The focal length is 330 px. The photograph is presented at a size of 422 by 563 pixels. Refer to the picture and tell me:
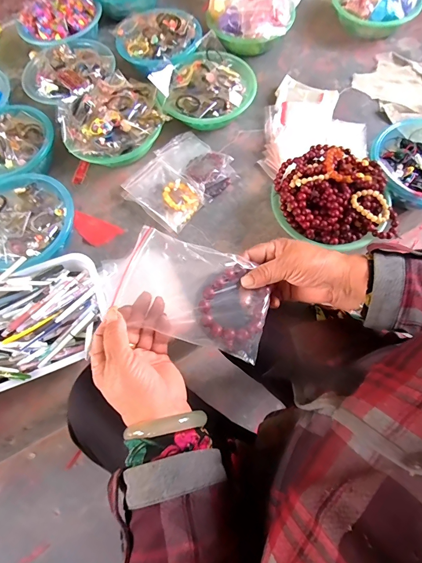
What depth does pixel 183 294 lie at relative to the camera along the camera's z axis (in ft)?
2.242

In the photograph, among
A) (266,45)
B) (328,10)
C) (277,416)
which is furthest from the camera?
(328,10)

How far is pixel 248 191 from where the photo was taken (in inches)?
31.02

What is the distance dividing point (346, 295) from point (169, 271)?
0.401m

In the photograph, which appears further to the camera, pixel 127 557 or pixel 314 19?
pixel 314 19

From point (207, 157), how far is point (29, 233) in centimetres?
42.3

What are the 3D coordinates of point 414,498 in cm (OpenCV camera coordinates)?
(10.5, 11.1, 16.7)

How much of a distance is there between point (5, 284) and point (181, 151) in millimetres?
475

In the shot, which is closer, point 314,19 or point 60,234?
point 60,234

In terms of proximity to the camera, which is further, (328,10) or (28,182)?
(328,10)

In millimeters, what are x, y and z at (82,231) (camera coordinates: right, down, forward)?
(-289, -113, 765)

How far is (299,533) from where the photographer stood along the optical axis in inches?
8.09

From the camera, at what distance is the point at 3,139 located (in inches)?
30.23

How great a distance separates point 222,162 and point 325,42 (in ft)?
1.881

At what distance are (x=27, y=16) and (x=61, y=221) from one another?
0.695m

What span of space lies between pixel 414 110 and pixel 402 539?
97.5 cm

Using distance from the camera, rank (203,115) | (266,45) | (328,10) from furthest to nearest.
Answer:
(328,10) > (266,45) > (203,115)

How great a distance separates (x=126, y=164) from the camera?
0.834 meters

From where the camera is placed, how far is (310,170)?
66.4 cm

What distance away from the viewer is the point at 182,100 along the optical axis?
0.819 m

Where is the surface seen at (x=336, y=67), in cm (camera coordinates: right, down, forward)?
(35.4, -60.2, 92.5)

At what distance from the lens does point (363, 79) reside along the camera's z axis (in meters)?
0.886

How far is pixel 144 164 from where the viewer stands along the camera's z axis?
0.830 metres
